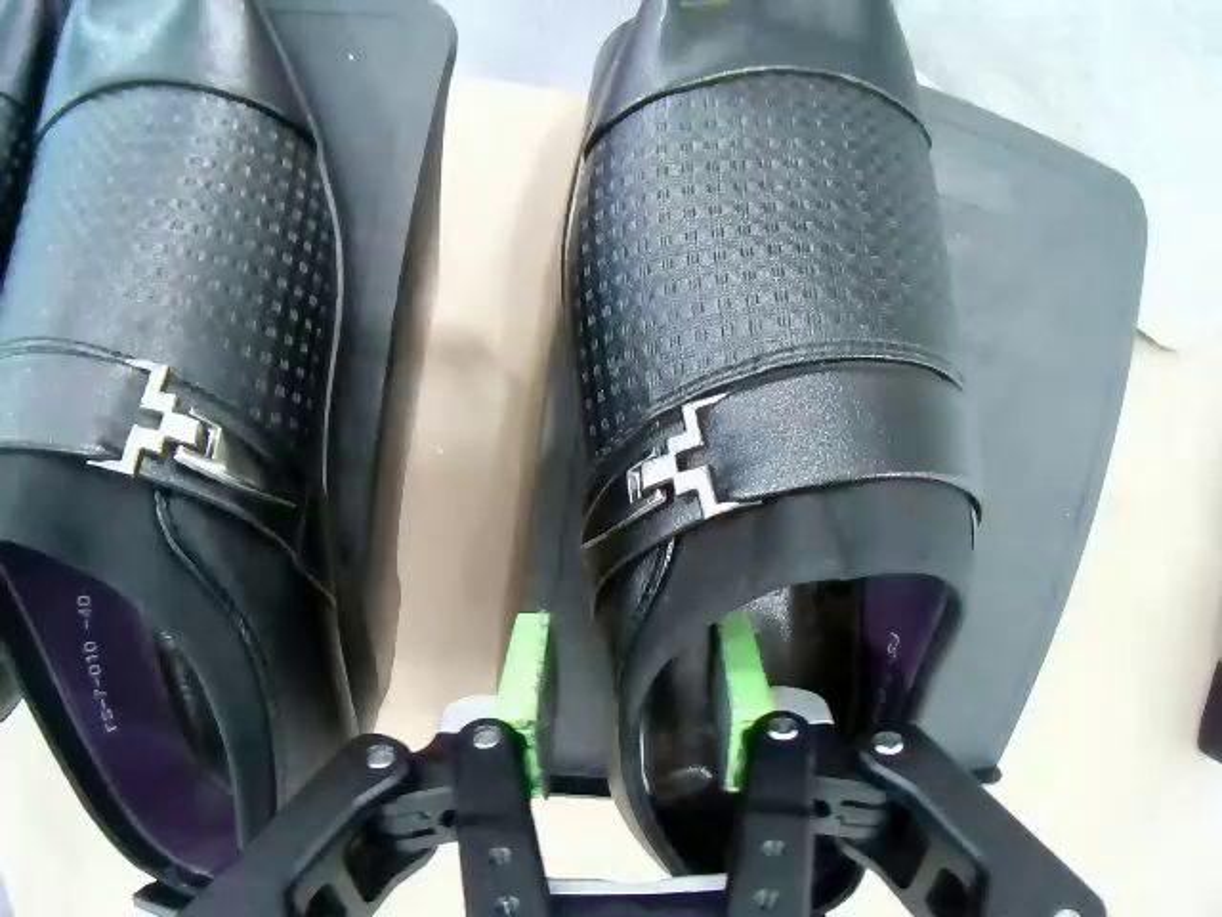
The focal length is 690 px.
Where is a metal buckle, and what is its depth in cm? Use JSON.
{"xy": [188, 430], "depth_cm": 11.6}
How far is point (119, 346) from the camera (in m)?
0.11
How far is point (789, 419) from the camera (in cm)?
12.5
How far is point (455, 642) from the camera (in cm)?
28.1
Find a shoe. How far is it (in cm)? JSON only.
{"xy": [766, 323], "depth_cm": 13.3}
